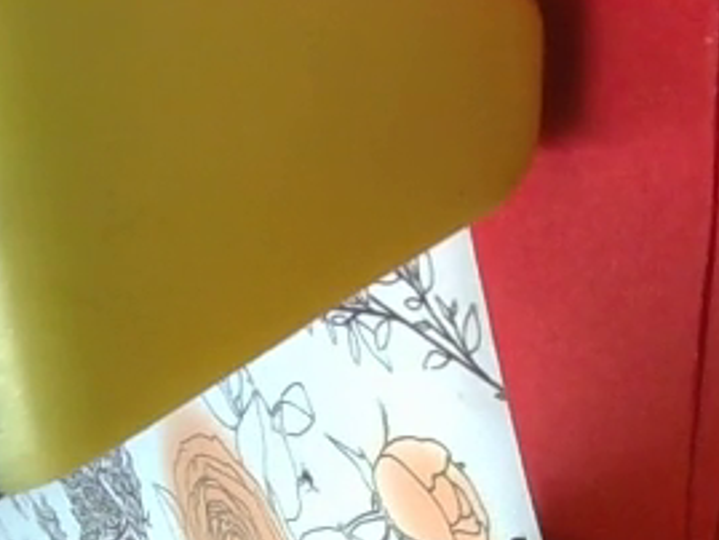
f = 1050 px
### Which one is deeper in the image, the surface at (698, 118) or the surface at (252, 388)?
the surface at (252, 388)

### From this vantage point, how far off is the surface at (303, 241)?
6.3 centimetres

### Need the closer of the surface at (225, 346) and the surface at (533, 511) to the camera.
the surface at (225, 346)

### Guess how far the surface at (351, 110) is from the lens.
6.1 centimetres

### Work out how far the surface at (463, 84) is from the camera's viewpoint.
6.4 centimetres

